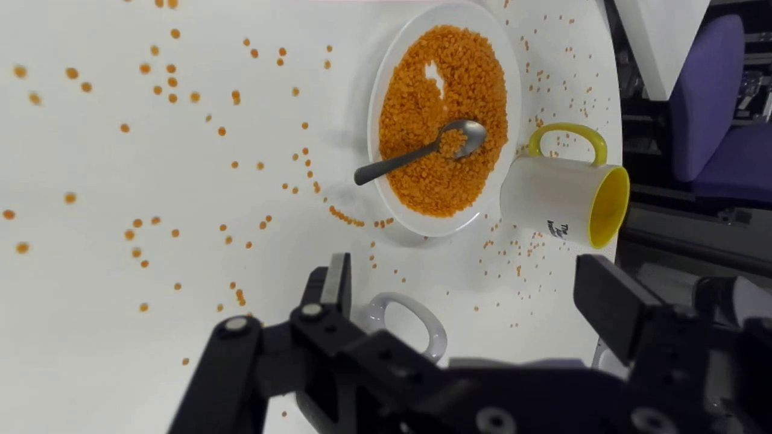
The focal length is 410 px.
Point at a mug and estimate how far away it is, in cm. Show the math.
Location: (564, 194)
Endpoints: (552, 235), (587, 127)
Size in the image = √((587 − 552)² + (235 − 127)²) = 114 px
Physical size ≈ 10.6 cm
Depth = focal length × physical size / size in the image = 410 × 10.6 / 114 = 38.1 cm
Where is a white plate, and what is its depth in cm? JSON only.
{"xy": [456, 18], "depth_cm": 32.1}
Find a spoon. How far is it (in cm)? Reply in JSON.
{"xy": [368, 172], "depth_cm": 27.9}
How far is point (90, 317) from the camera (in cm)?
21.6
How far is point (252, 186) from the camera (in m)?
0.26
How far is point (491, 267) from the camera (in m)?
0.46
